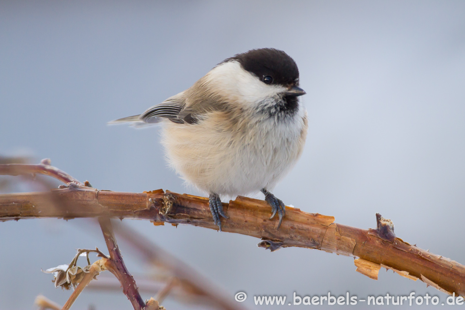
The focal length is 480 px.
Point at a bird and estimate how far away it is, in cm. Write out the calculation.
Pixel: (234, 127)
Edges: (181, 176), (298, 71)
Size in the image = √((298 − 181)² + (176 − 71)²) = 157 px
Actual size ≈ 5.4 cm
Distance = focal length × actual size / size in the image = 480 × 5.4 / 157 = 16.5 cm
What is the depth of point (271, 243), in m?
0.15
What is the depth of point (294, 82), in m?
0.16
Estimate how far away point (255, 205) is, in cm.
15.4
